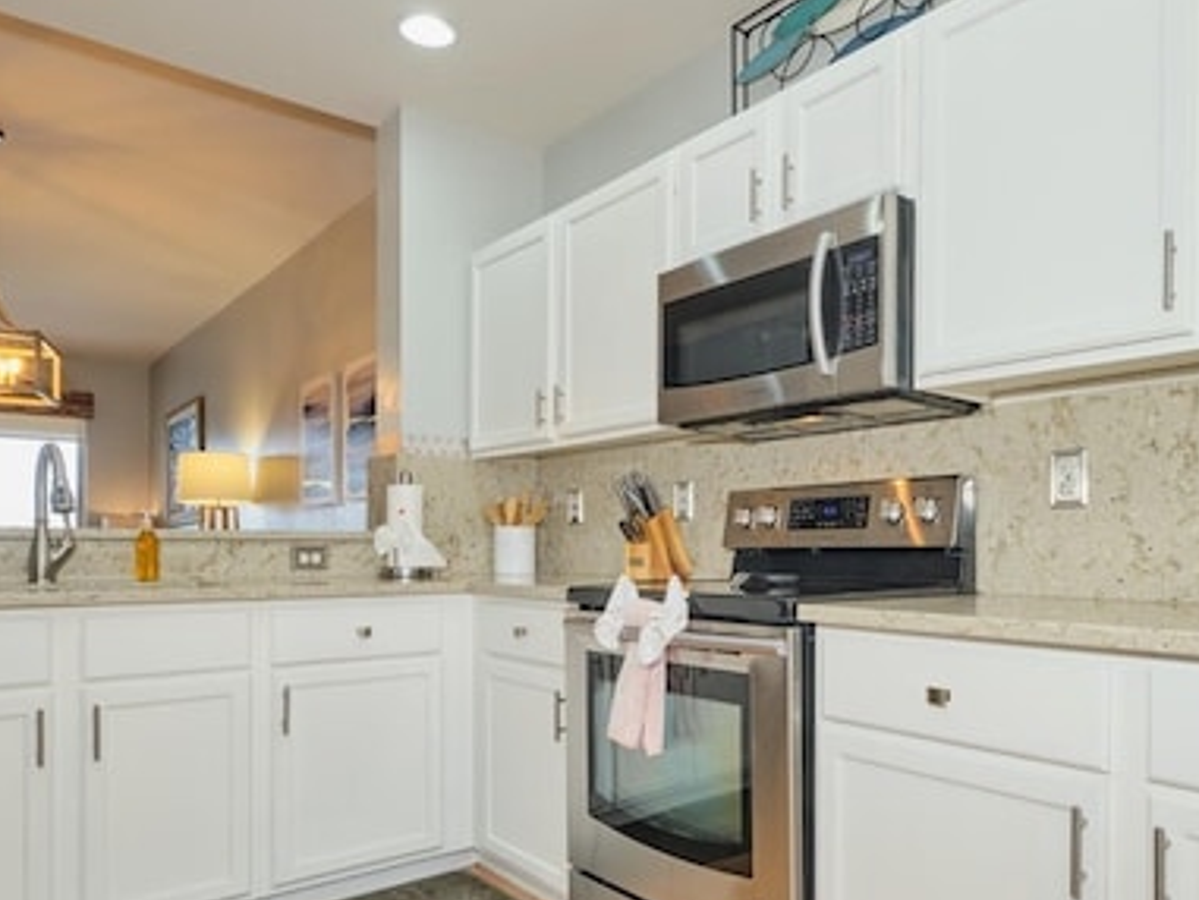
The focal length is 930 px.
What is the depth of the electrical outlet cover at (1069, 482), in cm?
191.3
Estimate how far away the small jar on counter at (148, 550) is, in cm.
270.1
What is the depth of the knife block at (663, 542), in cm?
232.6
